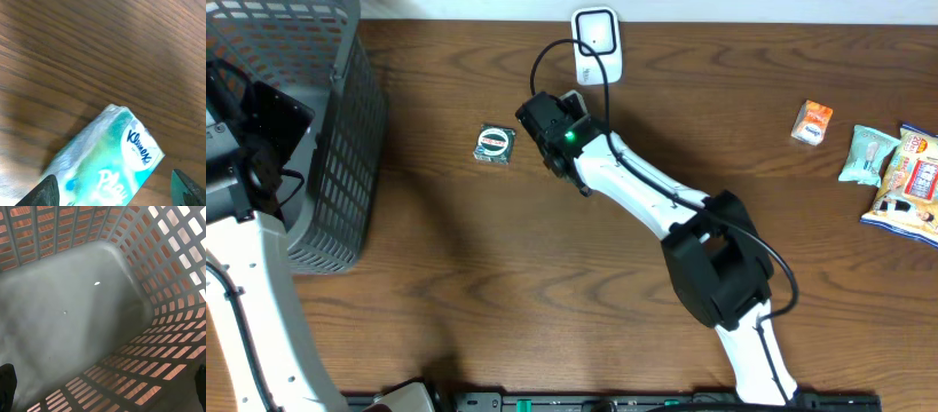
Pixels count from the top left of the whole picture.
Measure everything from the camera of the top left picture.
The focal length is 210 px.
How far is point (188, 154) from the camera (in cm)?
20.0
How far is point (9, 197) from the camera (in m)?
0.13
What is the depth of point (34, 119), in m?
0.14
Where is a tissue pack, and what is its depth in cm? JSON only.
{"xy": [101, 174], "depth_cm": 12.4}
